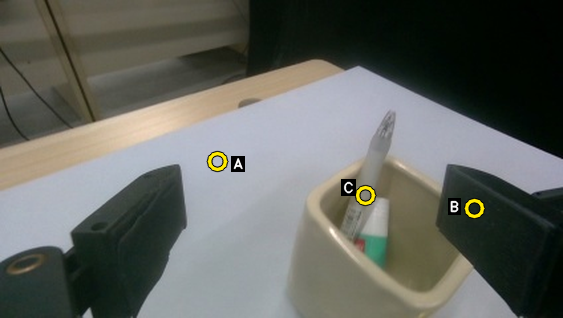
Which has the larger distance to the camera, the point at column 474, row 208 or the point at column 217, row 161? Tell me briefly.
It's the point at column 217, row 161.
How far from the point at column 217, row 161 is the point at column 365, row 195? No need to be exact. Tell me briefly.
Best guess: 0.19 m.
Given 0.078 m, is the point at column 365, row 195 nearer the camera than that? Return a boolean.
false
